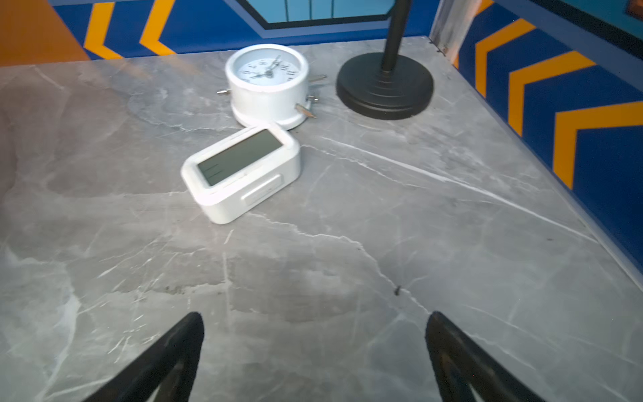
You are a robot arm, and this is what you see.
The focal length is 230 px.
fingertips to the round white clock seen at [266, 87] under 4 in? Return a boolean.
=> false
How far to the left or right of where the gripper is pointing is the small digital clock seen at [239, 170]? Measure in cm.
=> 5.4 cm left
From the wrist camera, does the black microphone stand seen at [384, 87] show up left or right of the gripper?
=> right
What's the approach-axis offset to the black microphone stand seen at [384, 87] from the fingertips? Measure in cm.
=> 21.2 cm
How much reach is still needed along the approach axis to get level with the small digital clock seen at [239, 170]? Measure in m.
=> 0.099 m
